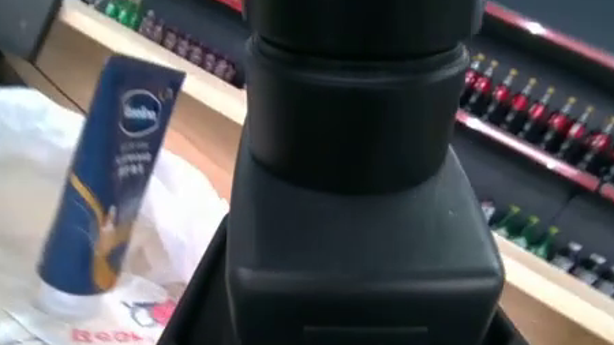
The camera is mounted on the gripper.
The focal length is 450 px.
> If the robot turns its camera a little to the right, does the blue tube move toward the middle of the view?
No.
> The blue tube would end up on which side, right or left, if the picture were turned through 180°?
Right.
